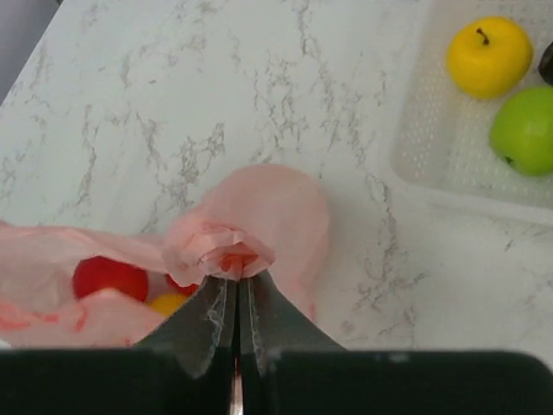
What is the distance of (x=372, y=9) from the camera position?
0.633 meters

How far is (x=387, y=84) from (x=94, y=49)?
486 millimetres

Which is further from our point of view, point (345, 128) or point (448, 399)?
point (345, 128)

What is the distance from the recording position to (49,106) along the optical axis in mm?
747

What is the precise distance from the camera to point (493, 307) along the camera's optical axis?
0.457 m

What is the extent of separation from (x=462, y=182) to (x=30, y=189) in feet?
1.919

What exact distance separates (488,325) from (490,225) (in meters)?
0.097

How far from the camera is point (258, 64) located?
25.69 inches

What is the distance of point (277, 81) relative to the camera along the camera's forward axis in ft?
2.071

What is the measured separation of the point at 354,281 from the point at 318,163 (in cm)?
14.6

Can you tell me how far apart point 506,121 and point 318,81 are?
9.47 inches

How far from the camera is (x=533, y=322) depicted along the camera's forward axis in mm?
443

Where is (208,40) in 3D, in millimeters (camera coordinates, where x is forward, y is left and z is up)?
(699, 100, 248)

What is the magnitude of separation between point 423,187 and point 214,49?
0.408 m

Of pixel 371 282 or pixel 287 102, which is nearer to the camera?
pixel 371 282

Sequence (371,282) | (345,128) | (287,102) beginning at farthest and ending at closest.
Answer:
(287,102), (345,128), (371,282)

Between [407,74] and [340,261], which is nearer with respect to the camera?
[407,74]

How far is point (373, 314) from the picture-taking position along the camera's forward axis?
484mm

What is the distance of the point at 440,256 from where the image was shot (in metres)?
0.488

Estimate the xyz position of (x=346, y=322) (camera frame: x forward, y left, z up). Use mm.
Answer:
(488, -69, -114)

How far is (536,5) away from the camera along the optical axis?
1.615 feet

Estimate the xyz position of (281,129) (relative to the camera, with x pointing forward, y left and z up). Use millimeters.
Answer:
(600, -5, 97)

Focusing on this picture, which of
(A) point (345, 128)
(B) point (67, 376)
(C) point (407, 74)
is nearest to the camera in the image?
(B) point (67, 376)
